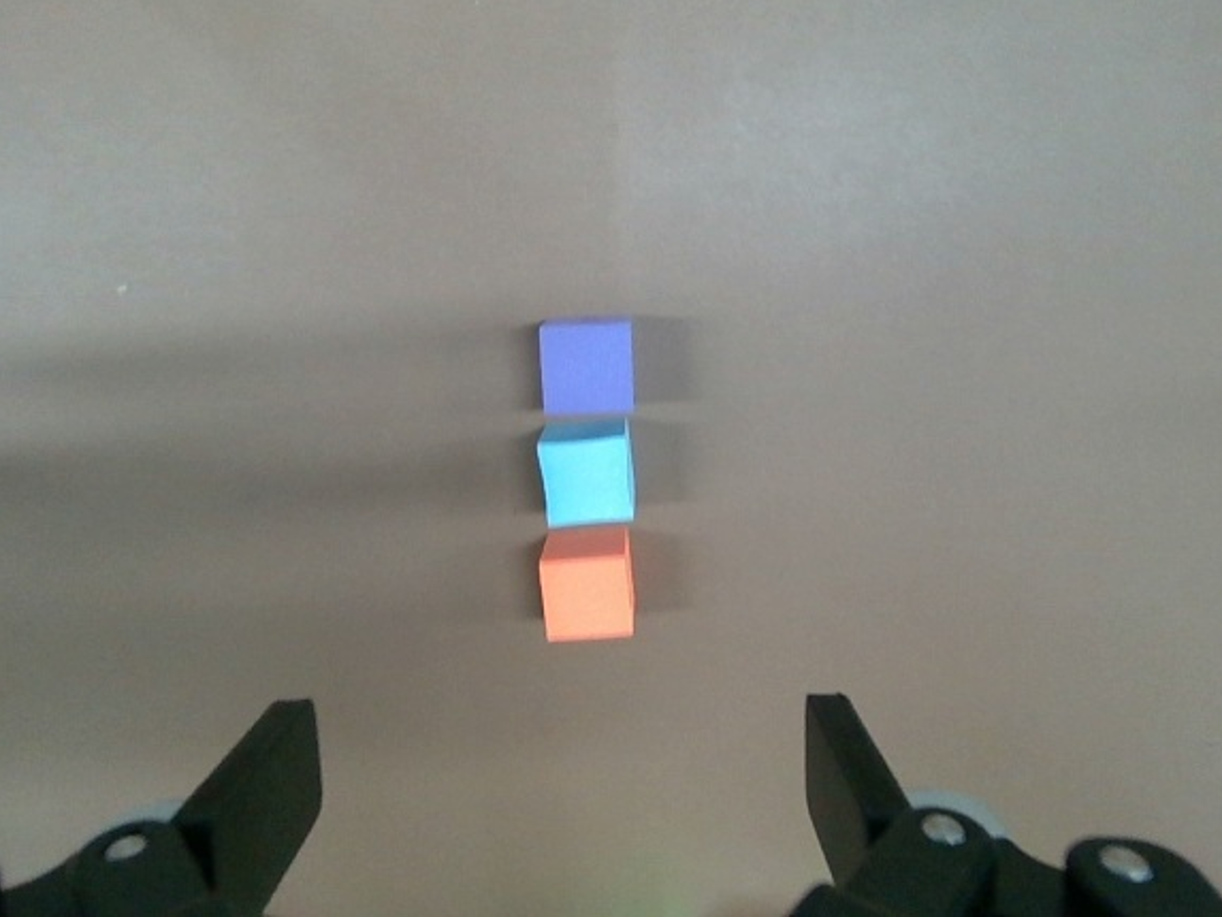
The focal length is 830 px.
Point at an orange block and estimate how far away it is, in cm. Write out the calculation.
Position in the image: (585, 559)
Edge pixels: (543, 585), (632, 580)
Apparent size = √((632 − 543)² + (585 − 580)²) = 89 px
Physical size ≈ 6.4 cm
Depth = focal length × physical size ÷ apparent size = 830 × 6.4 ÷ 89 = 59.7 cm
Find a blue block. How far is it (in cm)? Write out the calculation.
Position in the image: (585, 457)
Edge pixels: (542, 476), (631, 469)
Apparent size = √((631 − 542)² + (476 − 469)²) = 89 px
Physical size ≈ 6.4 cm
Depth = focal length × physical size ÷ apparent size = 830 × 6.4 ÷ 89 = 59.7 cm
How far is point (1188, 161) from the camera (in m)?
0.563
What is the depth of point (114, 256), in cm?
61.3
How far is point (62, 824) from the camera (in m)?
0.731
